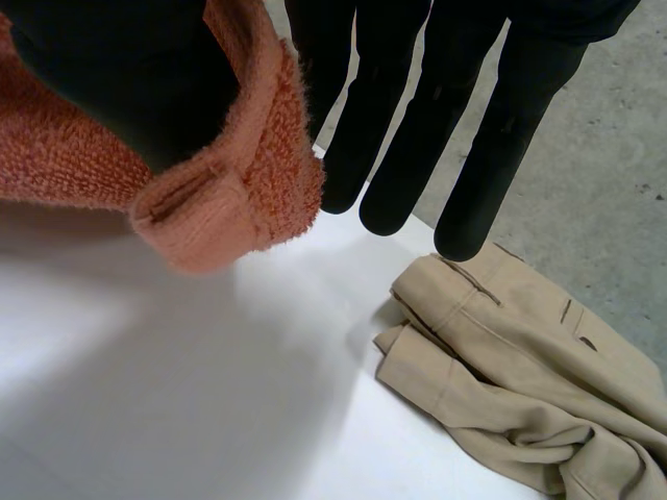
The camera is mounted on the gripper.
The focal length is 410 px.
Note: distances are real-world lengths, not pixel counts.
distance the spot at pixel (509, 222) to the spot at pixel (237, 345): 19.7 inches
the spot at pixel (366, 468) distance from lens: 6.7 inches
farther from lens, the spot at pixel (522, 451) or the spot at pixel (662, 349): the spot at pixel (662, 349)
the spot at pixel (662, 349) → the spot at pixel (388, 313) length: 21.0 inches
which nearer the spot at pixel (237, 345) or the spot at pixel (49, 324): the spot at pixel (49, 324)
